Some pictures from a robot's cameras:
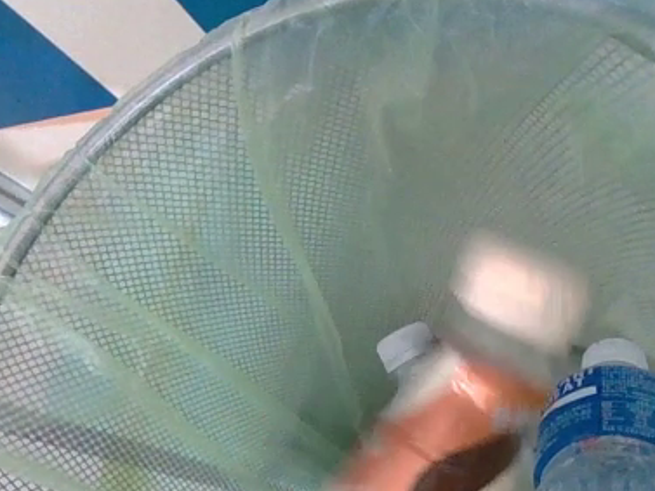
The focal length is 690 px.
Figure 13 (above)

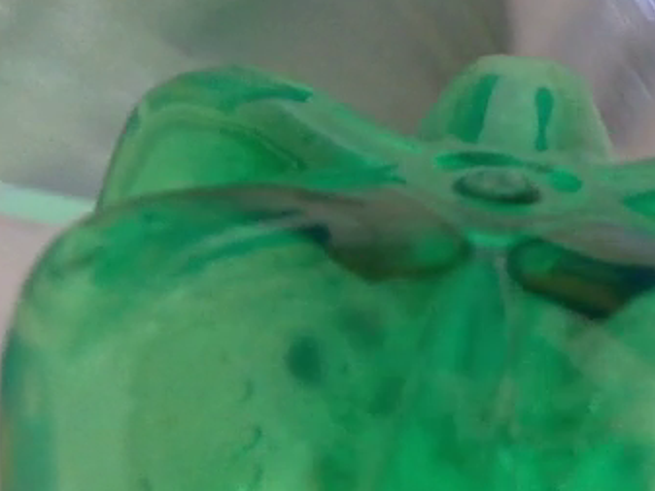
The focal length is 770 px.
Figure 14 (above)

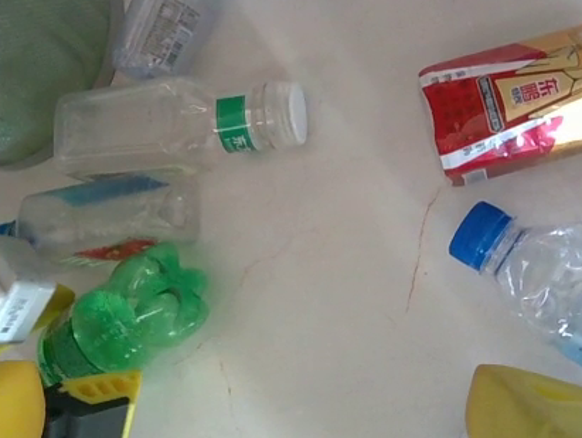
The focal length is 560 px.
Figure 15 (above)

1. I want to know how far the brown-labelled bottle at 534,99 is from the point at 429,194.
Around 8.4 cm
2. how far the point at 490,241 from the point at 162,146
Around 19.3 cm
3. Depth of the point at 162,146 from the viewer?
Around 33.6 cm
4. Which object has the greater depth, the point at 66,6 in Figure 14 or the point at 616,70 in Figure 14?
The point at 616,70 in Figure 14
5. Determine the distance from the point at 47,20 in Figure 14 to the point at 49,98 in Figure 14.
Around 2.8 cm
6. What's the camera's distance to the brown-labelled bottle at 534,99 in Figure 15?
Around 25.4 cm
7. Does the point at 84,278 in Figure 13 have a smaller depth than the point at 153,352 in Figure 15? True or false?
True
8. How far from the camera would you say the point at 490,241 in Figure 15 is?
Around 27.0 cm
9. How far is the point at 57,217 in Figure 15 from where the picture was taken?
Around 35.6 cm
